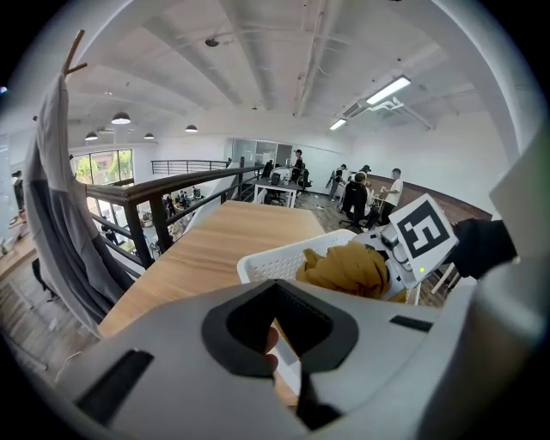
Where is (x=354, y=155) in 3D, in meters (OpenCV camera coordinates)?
(3.554, -2.740, 4.931)

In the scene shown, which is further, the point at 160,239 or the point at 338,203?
the point at 338,203

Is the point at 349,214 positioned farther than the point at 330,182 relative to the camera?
No

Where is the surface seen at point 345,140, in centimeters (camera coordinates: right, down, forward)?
(323.2, -349.2, 494.8)

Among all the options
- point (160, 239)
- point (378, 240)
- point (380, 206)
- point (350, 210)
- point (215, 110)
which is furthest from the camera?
point (215, 110)

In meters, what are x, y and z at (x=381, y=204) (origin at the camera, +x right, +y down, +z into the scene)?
(3.307, -0.413, 3.325)

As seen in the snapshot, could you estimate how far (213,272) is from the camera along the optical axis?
0.446 metres

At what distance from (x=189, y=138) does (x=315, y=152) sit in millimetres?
6178

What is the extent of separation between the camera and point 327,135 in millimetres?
4979

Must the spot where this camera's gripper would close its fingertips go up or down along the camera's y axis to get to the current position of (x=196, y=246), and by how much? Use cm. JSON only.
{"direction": "down", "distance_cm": 8.4}

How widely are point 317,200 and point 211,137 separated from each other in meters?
5.640

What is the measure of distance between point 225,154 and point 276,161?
2.466 meters

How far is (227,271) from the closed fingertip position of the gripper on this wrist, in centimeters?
43.1

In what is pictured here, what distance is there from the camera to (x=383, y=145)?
3250 millimetres

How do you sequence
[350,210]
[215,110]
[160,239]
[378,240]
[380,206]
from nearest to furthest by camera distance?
[378,240] < [160,239] < [350,210] < [380,206] < [215,110]

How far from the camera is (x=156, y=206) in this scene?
20.73 inches

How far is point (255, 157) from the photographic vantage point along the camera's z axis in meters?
5.974

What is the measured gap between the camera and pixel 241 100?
4053mm

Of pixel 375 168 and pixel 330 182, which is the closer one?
pixel 375 168

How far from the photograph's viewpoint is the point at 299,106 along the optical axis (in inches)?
147.91

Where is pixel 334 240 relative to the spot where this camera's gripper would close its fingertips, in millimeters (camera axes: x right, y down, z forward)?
(185, 19, 282)

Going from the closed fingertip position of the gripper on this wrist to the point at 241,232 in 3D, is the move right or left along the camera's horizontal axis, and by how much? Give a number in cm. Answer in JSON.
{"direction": "left", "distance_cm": 20.0}

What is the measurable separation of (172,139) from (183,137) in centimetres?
78.0

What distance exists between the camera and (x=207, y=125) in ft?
16.370

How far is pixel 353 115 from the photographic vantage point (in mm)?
2604

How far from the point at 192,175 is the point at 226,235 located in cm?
49.8

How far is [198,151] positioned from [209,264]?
278.90 inches
